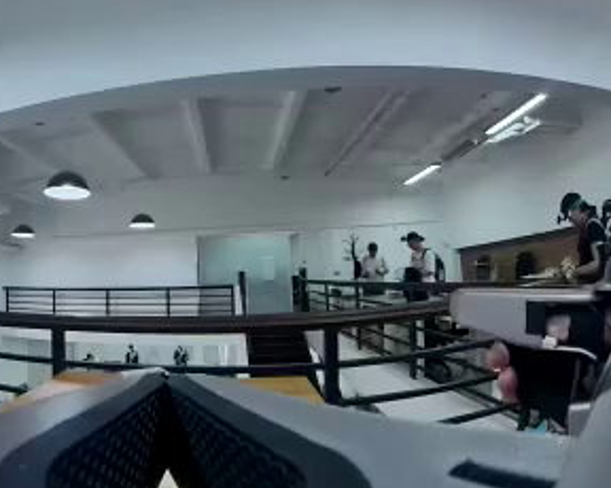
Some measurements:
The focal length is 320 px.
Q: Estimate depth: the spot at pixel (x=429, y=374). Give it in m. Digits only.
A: 3.30
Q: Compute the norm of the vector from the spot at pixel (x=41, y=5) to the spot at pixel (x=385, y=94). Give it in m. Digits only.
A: 4.37
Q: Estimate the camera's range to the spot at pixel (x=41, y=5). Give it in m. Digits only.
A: 1.21
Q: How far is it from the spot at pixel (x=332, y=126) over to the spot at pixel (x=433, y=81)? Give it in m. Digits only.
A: 3.87
